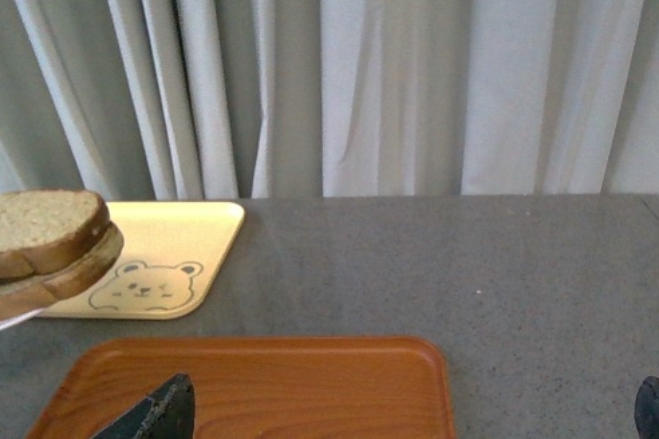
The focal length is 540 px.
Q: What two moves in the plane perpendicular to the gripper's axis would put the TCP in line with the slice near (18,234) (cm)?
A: In gripper coordinates, pointing the fingers straight at the slice near (18,234) calls for a shift of 25 cm to the left and 9 cm down.
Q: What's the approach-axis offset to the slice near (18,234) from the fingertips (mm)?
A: That'd be 254 mm.
